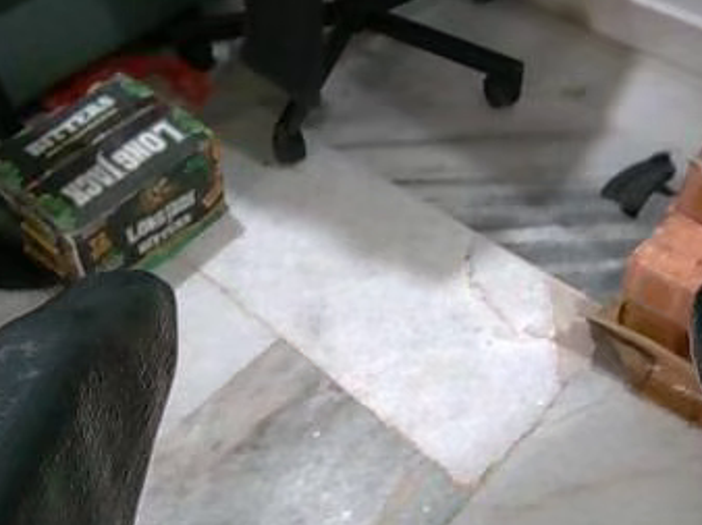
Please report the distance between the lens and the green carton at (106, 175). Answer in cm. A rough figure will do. 98 cm
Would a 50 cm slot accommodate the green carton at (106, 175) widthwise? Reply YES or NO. YES
